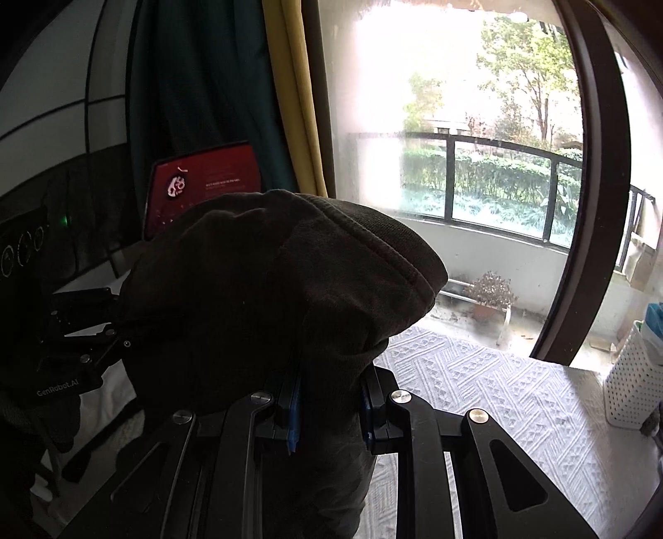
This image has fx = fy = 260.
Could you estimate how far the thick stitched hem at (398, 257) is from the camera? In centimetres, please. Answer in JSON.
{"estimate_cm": 10.0}
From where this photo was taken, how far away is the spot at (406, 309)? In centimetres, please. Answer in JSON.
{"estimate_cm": 9.8}
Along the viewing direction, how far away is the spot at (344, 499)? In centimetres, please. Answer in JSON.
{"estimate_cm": 10.2}
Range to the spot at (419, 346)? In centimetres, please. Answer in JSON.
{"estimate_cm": 35.0}
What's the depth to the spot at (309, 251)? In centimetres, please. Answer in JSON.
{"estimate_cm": 10.1}
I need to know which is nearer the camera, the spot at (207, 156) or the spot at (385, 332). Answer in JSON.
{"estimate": "spot at (385, 332)"}
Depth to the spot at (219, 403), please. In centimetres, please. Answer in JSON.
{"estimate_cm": 12.6}
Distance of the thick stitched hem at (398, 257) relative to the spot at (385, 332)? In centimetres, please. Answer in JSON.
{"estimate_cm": 3.0}
